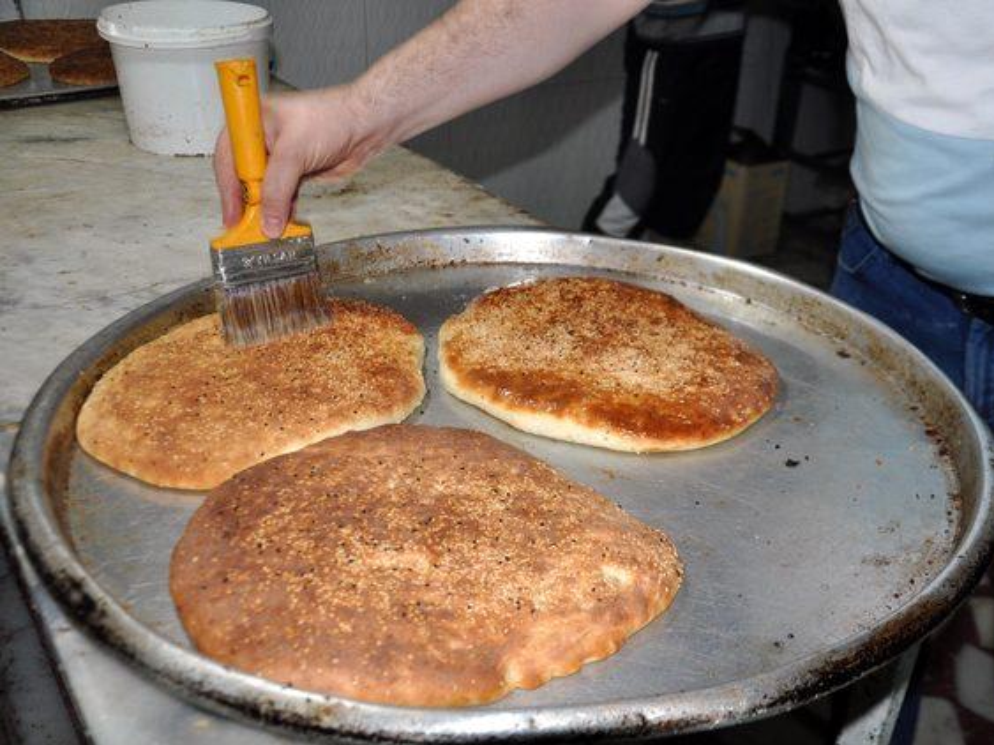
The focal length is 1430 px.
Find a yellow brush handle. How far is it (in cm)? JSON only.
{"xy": [246, 150], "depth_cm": 89.7}
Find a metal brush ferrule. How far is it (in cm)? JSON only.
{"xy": [263, 262], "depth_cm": 91.5}
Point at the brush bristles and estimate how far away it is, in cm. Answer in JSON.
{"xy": [272, 309], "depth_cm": 93.5}
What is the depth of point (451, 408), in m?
0.931
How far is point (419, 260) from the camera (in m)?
1.073
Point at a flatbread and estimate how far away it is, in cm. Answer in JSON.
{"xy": [414, 571], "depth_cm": 76.5}
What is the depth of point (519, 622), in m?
0.746
